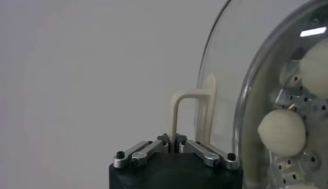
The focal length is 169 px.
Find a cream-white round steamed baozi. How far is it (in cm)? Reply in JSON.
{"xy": [281, 131], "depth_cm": 25.8}
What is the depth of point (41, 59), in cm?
50.9
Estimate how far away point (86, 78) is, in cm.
51.8
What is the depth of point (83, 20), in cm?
49.7
